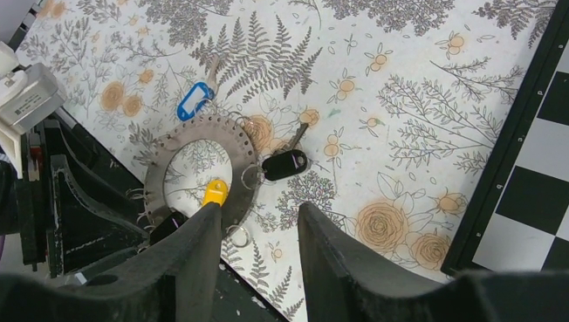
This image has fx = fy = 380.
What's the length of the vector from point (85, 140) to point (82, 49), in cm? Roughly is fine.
14 cm
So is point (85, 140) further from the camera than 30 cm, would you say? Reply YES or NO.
YES
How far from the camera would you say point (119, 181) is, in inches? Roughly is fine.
17 in
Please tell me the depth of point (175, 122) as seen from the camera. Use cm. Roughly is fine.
41 cm
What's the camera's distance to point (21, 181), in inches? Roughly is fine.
10 in
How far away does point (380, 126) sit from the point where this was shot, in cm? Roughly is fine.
33 cm
